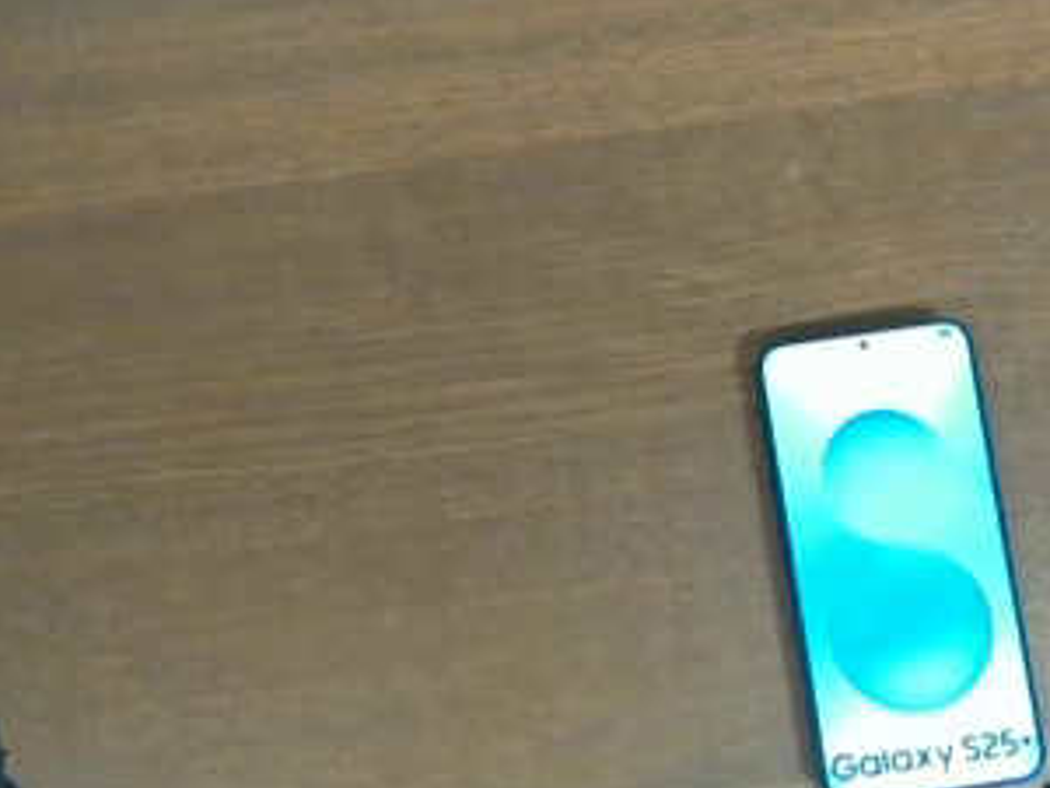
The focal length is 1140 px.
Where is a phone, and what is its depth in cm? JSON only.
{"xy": [876, 415], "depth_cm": 39.5}
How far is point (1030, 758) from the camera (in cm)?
38.3
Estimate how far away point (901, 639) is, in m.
0.386
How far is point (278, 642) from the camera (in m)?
0.395
